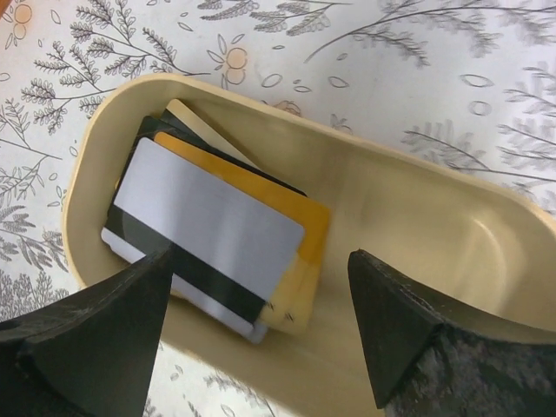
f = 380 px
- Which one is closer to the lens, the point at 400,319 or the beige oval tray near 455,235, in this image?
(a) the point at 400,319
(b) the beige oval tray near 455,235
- a
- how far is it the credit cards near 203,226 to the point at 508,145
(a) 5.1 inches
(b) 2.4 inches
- a
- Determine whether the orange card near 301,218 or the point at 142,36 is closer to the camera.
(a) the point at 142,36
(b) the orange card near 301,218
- b
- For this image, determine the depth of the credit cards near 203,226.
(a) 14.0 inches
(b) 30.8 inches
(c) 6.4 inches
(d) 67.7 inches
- c
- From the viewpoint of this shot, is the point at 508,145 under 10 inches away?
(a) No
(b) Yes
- b
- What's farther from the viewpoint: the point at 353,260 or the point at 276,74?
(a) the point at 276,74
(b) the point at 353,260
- a
